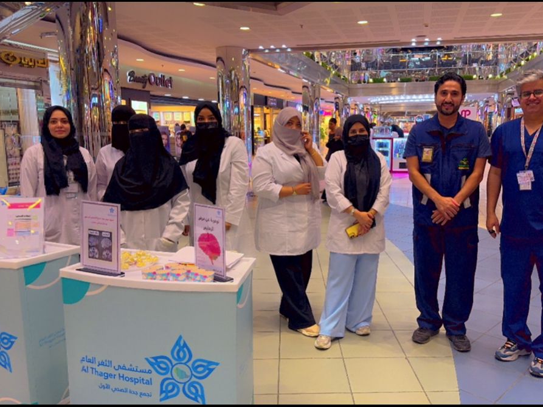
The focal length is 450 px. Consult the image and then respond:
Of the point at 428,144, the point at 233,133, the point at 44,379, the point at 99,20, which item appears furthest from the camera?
the point at 233,133

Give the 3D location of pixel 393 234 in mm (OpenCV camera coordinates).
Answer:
(1780, 456, 6390)

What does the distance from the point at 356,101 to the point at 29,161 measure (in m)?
26.8

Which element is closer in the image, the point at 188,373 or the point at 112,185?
the point at 188,373

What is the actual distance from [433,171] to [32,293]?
92.7 inches

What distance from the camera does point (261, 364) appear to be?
9.11 ft

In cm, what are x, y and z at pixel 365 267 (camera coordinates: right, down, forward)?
(65, 44, 302)

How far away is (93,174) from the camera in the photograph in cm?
314

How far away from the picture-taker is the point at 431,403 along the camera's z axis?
90.1 inches

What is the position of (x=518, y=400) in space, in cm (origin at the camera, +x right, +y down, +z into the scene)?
(133, 106, 232)

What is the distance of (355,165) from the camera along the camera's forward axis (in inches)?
116

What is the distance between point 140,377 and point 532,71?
2678 mm

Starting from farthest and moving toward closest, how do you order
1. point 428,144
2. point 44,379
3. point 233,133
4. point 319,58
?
point 319,58
point 233,133
point 428,144
point 44,379

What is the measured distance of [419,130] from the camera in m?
2.85

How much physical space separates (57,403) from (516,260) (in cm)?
272

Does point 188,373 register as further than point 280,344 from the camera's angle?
No

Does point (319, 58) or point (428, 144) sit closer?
point (428, 144)

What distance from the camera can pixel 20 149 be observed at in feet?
36.8

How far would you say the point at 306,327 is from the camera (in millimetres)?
3186

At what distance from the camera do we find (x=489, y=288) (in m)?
4.05

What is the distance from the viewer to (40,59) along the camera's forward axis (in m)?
10.5

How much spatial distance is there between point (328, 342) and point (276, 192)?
105 cm

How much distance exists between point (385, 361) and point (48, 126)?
8.65 ft
